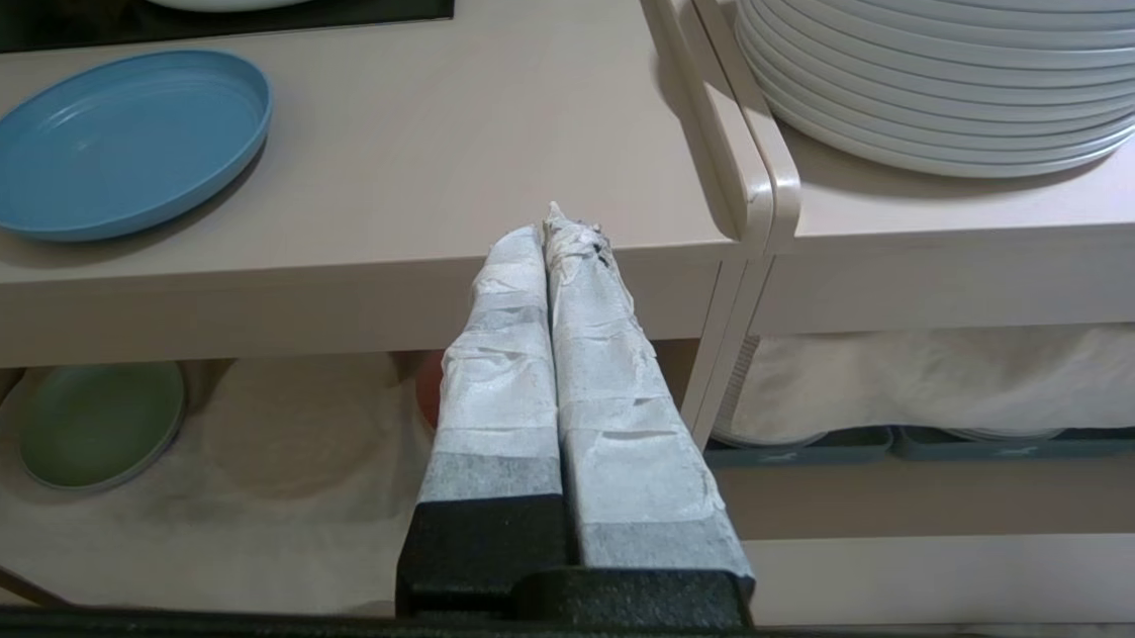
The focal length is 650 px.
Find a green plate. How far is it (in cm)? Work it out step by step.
Position in the image: (100, 423)
Opposite edges: (18, 430), (181, 423)
Size in the image = sqrt((181 - 18)^2 + (430 - 423)^2) = 163 px
Physical size: about 20.0 cm
Distance from the camera = focal length * physical size / size in the image = 650 * 20.0 / 163 = 79.8 cm
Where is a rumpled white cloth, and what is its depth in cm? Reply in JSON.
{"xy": [296, 516], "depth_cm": 71.9}
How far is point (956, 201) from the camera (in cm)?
35.9
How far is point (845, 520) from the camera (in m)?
0.732
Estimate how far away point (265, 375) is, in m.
0.825
